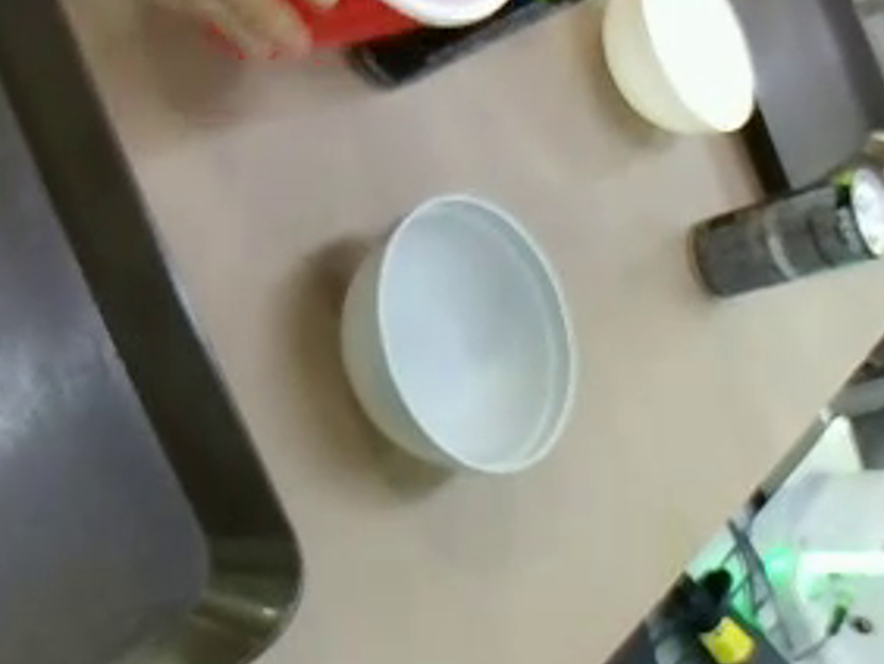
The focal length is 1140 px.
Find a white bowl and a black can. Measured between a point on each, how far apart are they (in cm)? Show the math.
White bowl: pixel (452, 333), depth ~ 48.2 cm
Black can: pixel (782, 239), depth ~ 60.7 cm
Offset in the image plane ~ 19.6 cm
Depth offset = 60.7 - 48.2 = 12.5 cm
Total distance = sqrt(offset in the image plane**2 + depth offset**2) = sqrt(19.6**2 + 12.5**2) = 23.2 cm
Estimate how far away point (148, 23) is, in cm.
42.2
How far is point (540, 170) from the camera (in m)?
0.59
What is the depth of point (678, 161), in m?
0.68
